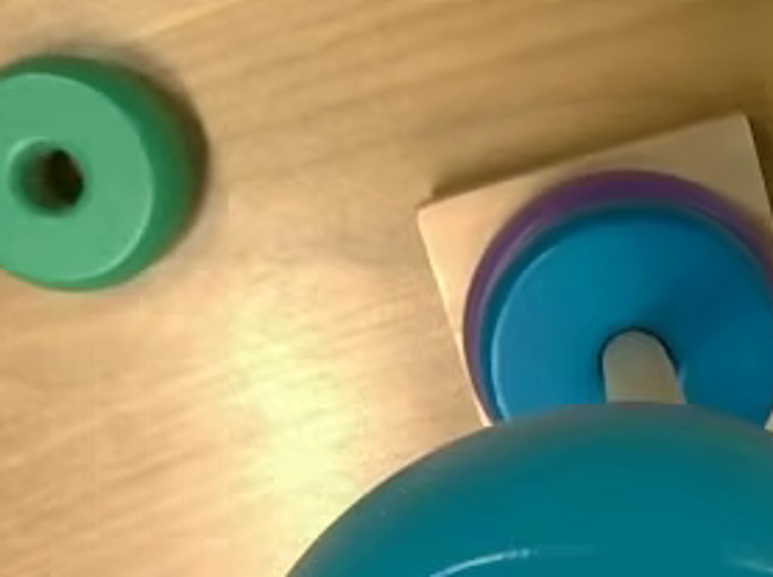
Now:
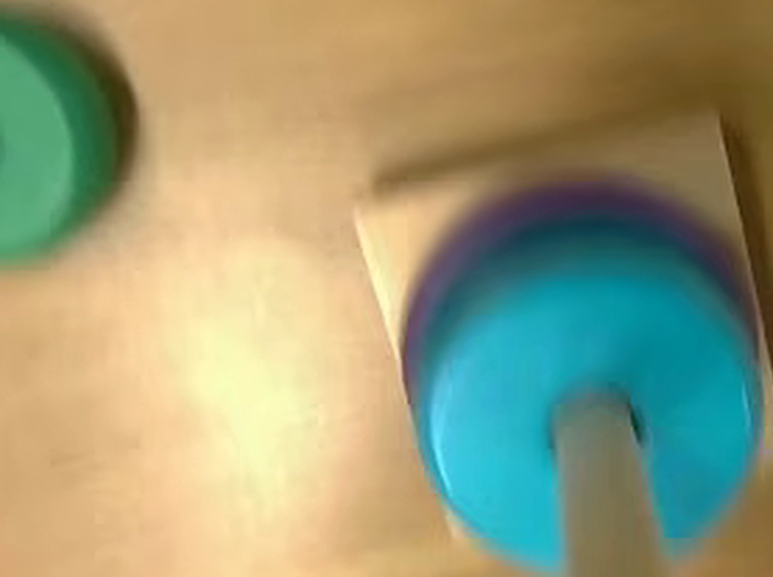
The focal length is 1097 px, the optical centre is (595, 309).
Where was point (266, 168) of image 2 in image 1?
[326, 195]
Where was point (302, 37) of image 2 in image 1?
[356, 76]
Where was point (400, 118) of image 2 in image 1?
[446, 145]
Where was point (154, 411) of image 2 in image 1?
[229, 422]
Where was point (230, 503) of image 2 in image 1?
[298, 506]
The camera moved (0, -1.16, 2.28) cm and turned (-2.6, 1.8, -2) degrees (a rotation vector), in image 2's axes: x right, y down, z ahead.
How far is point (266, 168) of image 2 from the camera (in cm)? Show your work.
Same point in image 1: (326, 195)
Lens distortion: small
With the camera's turn undone = (326, 195) rotated by (2.6, -1.8, 2) degrees = (293, 133)
Shift in y = 133 - 168 = -35 px
Pixels from centre = 133 - 309 = -176 px
Depth = (focal length × move down - pixels from centre × move ahead) / shift = (1097 × (-1.16) - (-176) × 2.28) / (-35) = (-1272.52 - (-401.28)) / (-35) = -871.24 / (-35) = 24.9 cm
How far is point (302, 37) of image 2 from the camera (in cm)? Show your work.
Same point in image 1: (356, 76)
Lens distortion: small
With the camera's turn undone = (356, 76) rotated by (2.6, -1.8, 2) degrees = (326, 13)
Shift in x = 326 - 302 = 24 px
Pixels from centre = 326 - 595 = -269 px
Depth = (focal length × move right - pixels from centre × move ahead) / shift = (1097 × 0 - (-269) × 2.28) / 24 = (0 - (-613.32)) / 24 = 613.32 / 24 = 25.6 cm
